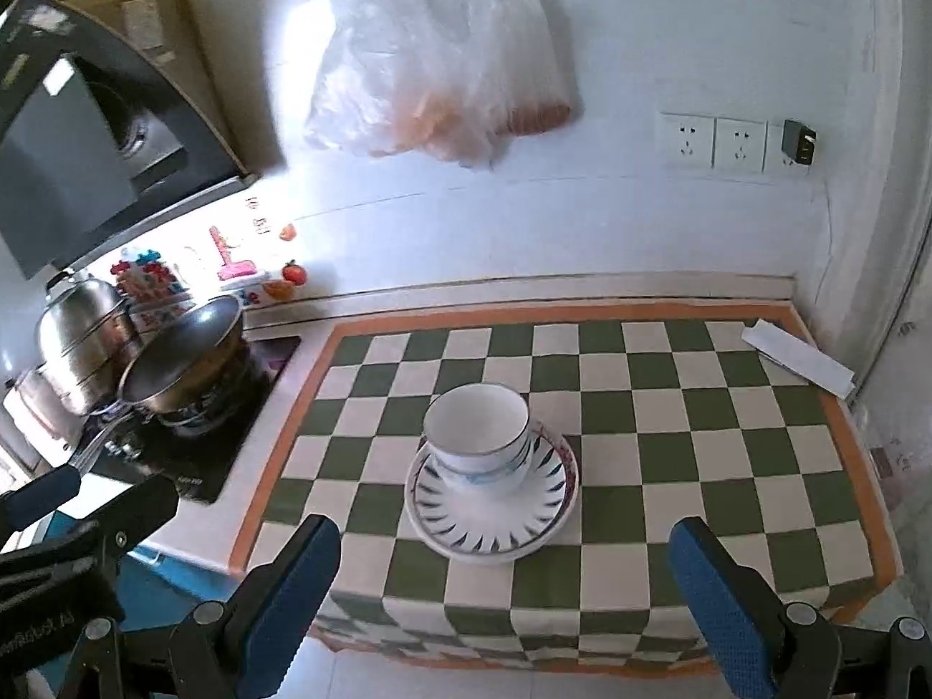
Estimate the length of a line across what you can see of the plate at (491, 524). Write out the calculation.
Actual size ≈ 19.8 cm
Edge pixels: (409, 517), (579, 479)
Apparent size = sqrt((579 - 409)^2 + (517 - 479)^2) = 174 px
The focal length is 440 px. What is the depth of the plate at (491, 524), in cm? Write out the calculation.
Distance from the camera = focal length * actual size / apparent size = 440 * 19.8 / 174 = 50.1 cm
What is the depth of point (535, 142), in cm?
59.7
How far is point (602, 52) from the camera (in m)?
0.471
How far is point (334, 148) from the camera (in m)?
0.514
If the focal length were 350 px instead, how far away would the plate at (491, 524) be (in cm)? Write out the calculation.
Distance from the camera = focal length * actual size / apparent size = 350 * 19.8 / 174 = 39.8 cm
